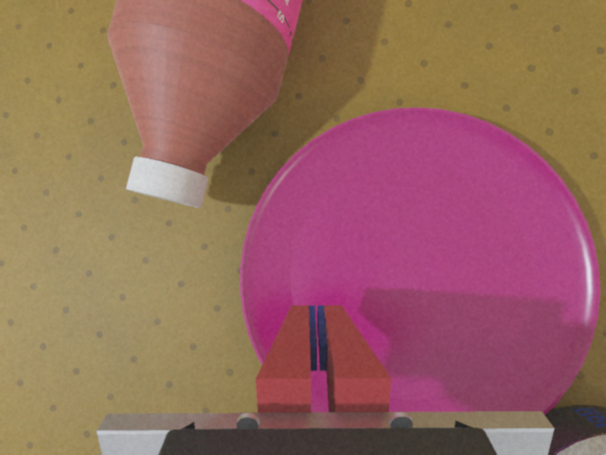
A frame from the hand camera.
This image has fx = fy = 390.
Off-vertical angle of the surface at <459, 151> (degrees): 72 degrees
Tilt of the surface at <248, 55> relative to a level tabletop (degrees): 51 degrees
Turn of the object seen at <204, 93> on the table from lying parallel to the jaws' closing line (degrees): 76 degrees
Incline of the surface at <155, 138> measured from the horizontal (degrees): 33 degrees
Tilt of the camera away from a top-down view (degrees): 7 degrees
